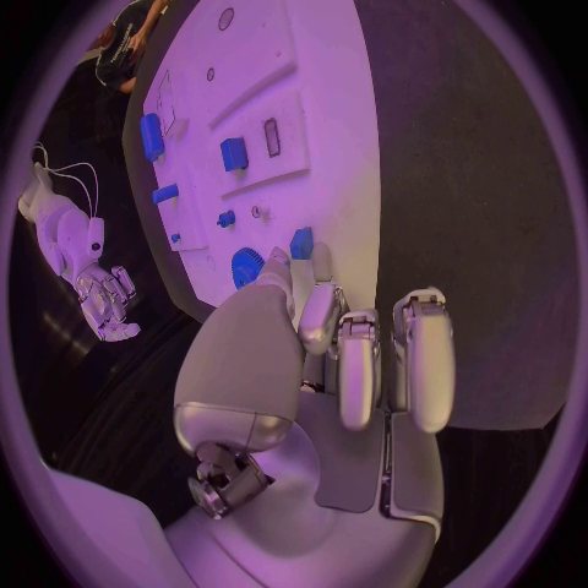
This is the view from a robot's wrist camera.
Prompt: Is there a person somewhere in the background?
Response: Yes, at the top left.

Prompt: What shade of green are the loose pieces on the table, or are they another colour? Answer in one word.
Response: Blue

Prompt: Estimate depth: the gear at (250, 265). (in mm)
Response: It's 185 mm away.

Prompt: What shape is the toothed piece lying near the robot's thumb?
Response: It is round, like a disc with teeth around its edge.

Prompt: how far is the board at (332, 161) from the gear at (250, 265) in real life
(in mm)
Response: Just about 124 mm.

